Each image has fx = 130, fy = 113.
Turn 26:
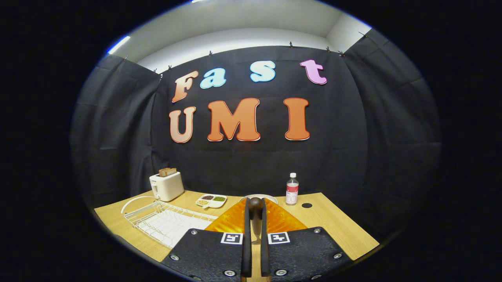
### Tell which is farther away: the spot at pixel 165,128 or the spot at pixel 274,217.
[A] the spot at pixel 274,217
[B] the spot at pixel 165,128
B

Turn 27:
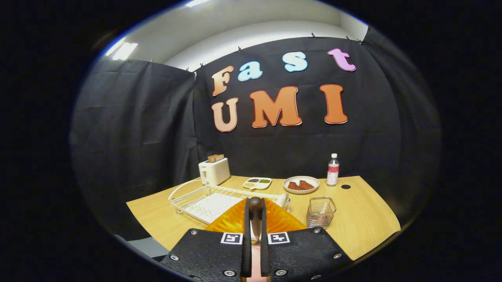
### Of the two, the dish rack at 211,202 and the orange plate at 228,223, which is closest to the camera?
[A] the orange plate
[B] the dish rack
A

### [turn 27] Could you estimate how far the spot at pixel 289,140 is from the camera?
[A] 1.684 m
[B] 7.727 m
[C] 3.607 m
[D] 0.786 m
D

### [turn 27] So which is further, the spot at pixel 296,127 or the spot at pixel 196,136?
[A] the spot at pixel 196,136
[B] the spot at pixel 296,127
A

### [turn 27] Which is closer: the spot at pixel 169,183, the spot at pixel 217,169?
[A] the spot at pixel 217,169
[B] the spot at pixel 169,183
A

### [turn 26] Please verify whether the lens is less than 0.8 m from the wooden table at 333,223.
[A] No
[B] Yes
B

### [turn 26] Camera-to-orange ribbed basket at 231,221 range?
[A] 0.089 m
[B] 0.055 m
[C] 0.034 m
A

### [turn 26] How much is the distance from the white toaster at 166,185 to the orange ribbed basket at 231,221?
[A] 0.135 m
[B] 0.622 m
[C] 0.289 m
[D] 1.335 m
B

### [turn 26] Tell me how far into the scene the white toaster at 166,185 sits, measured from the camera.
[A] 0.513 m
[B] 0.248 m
A

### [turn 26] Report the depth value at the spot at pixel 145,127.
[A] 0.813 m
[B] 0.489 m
A

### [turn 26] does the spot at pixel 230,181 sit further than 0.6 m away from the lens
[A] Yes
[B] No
A

